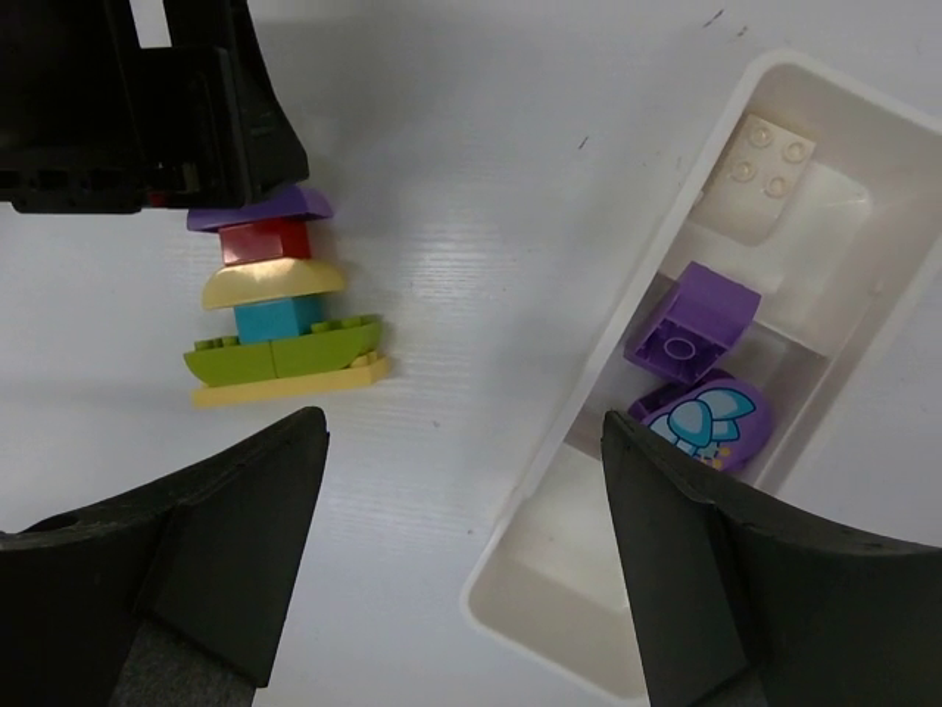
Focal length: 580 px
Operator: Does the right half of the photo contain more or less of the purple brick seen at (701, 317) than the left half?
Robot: more
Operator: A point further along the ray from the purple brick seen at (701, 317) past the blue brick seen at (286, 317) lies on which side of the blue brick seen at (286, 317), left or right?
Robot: left
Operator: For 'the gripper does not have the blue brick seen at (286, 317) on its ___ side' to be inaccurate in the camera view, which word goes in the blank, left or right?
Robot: left
